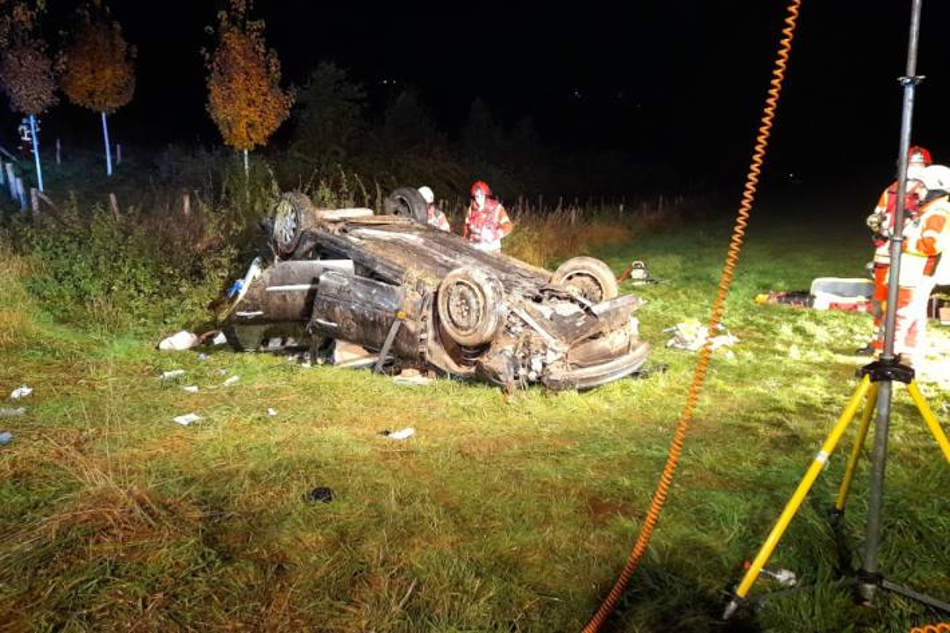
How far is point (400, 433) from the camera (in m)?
4.641
